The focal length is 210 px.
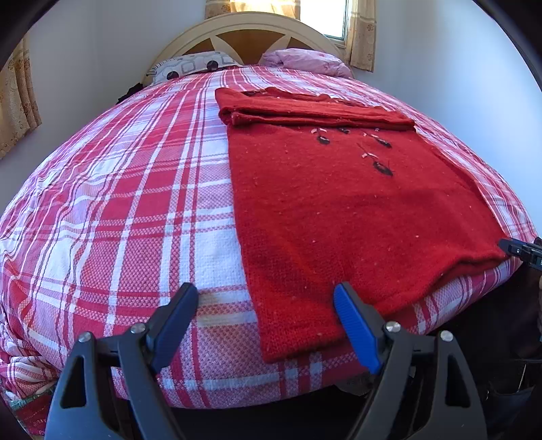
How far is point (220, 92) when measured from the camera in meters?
0.338

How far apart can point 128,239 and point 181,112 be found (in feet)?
1.125

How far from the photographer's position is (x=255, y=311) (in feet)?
0.348

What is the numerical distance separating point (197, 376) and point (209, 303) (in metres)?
0.043

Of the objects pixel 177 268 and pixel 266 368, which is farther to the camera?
pixel 177 268

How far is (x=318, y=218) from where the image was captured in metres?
0.145

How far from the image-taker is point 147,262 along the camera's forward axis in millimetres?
122

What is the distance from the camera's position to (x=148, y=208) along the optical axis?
0.156m

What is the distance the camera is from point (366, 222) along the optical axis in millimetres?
145

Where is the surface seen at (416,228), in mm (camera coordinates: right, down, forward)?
(129, -1, 143)

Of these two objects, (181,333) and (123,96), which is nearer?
(181,333)

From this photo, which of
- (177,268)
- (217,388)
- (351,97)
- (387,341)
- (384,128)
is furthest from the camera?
(351,97)

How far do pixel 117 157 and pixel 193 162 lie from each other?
0.141m

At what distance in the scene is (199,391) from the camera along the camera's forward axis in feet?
0.267

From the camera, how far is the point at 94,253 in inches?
4.85

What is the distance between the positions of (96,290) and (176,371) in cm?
8.0

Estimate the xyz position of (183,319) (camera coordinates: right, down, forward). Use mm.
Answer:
(-39, 42, 87)

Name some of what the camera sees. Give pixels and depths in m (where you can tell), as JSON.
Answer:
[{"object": "red plaid bedspread", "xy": [135, 209], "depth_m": 0.155}, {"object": "red sweater", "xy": [342, 216], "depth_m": 0.147}, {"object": "headboard", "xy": [251, 32]}]
